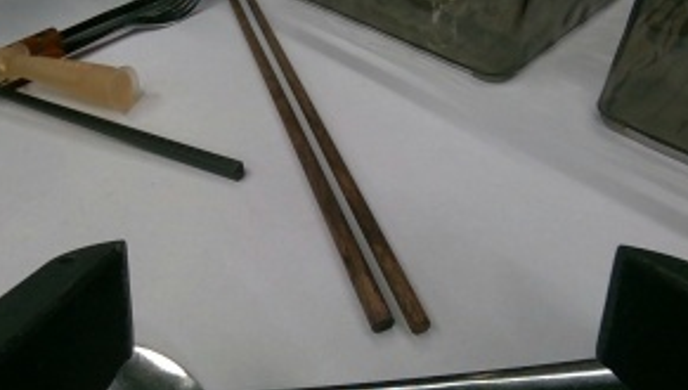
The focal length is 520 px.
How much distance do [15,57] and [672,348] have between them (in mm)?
287

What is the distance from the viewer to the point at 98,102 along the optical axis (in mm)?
235

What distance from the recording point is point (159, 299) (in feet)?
0.54

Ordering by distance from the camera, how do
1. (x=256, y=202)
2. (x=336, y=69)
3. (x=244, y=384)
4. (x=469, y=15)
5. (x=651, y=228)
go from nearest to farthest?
(x=244, y=384)
(x=651, y=228)
(x=256, y=202)
(x=469, y=15)
(x=336, y=69)

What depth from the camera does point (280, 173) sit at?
0.653ft

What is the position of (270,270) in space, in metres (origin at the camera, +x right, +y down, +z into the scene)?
(-0.025, 0.025, 0.168)

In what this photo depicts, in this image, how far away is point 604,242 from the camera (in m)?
0.16

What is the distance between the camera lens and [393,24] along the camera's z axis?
0.820 ft

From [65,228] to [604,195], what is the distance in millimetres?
195

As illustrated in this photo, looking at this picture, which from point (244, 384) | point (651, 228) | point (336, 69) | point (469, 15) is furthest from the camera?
point (336, 69)

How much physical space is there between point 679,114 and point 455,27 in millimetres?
90

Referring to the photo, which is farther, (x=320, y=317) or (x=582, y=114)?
(x=582, y=114)

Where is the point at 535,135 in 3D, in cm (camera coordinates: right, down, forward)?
(7.2, -2.2, 20.1)

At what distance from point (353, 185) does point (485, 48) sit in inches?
3.36

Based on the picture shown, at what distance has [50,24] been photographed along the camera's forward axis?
0.31 metres

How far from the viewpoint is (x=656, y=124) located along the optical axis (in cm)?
18.8

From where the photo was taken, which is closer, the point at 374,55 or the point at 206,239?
the point at 206,239

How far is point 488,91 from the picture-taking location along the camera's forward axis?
22.2 cm

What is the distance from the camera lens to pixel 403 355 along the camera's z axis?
0.14 m

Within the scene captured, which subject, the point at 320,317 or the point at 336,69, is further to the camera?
the point at 336,69

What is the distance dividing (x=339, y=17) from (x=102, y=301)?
23.1 cm

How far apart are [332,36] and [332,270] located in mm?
144

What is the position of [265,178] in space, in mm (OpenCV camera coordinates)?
(-31, -6, 199)
